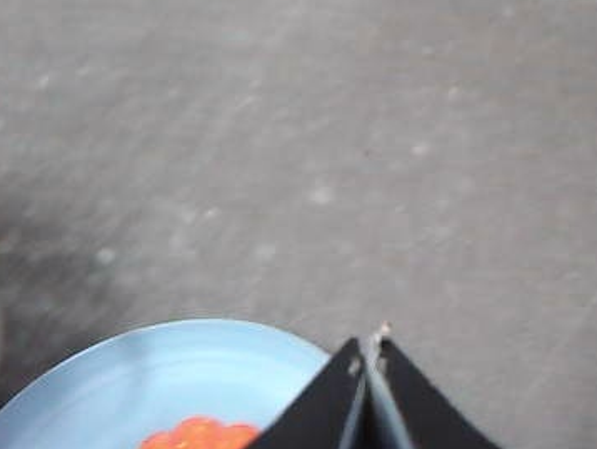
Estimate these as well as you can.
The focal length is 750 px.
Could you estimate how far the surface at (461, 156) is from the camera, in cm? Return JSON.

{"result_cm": 53.7}

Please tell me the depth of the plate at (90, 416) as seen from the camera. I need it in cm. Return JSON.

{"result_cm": 39.1}

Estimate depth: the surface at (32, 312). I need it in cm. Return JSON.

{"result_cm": 45.7}

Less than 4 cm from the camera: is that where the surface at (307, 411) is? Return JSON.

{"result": false}

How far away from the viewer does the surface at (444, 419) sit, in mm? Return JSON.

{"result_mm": 95}

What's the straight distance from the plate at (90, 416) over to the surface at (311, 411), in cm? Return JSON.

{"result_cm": 31.9}

